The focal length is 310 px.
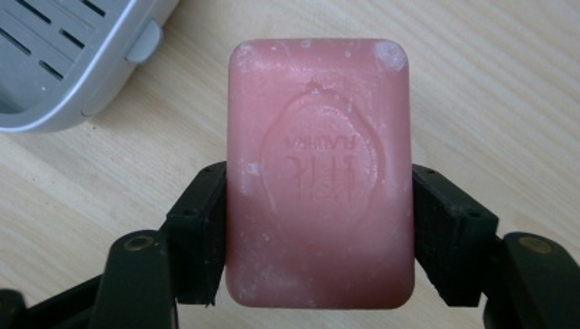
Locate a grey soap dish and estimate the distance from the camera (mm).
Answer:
[63,58], 133 mm

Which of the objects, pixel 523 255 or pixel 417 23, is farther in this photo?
pixel 417 23

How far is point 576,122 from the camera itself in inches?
7.23

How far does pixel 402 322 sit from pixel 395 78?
16.5cm

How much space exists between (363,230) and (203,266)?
0.136ft

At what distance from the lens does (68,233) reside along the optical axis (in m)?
0.177

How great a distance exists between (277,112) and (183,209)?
0.113ft

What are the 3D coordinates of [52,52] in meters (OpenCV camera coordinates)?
(-0.104, -0.049, 0.135)

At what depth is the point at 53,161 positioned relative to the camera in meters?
0.174

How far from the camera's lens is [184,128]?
0.576ft

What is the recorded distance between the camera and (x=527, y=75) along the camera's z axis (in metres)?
0.181

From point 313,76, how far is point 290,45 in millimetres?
11

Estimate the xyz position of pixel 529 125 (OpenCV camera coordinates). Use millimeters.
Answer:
(140, -23, 183)

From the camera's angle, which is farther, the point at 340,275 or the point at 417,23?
the point at 417,23

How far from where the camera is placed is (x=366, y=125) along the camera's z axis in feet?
0.271

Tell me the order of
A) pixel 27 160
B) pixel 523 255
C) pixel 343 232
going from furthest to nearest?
pixel 27 160 > pixel 343 232 > pixel 523 255

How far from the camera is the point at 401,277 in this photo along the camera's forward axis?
0.083m

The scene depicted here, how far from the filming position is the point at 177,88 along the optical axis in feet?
0.570
